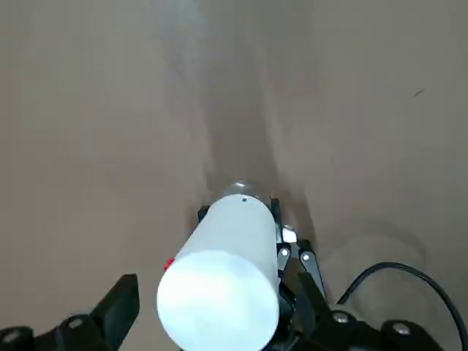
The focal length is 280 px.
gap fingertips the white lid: 3.2 cm
